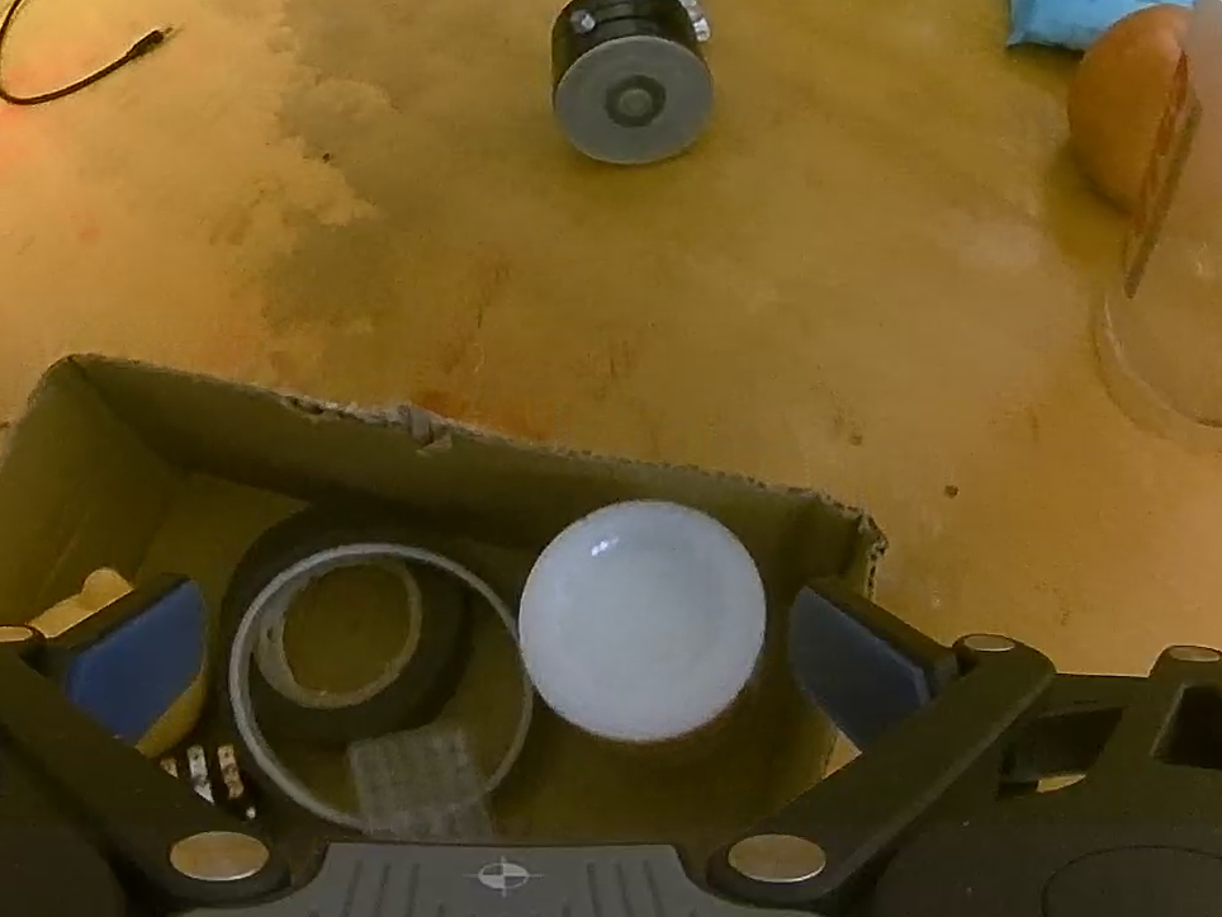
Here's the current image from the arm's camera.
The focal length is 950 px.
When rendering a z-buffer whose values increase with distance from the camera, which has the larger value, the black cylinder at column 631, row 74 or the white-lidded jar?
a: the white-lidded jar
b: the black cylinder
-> b
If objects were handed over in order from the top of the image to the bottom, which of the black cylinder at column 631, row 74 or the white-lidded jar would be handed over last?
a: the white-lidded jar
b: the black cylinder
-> a
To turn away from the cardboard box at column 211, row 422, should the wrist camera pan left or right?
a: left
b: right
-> b
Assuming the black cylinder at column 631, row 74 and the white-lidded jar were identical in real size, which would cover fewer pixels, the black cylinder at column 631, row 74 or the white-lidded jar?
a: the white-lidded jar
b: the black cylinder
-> b
